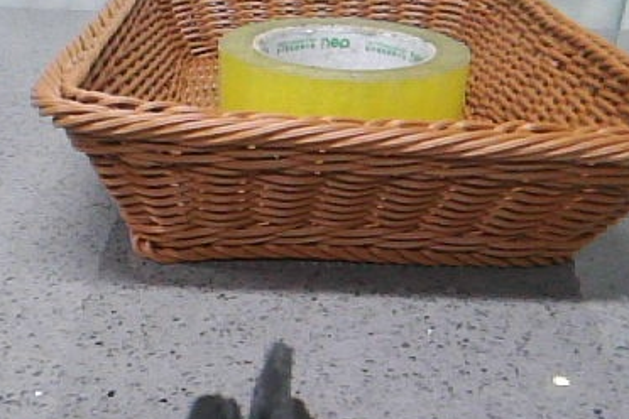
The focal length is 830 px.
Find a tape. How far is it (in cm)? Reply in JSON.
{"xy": [268, 56], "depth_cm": 34.6}
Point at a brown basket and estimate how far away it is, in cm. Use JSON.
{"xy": [572, 132], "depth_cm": 26.7}
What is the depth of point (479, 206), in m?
0.288
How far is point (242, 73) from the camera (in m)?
0.340
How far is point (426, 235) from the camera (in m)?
0.303
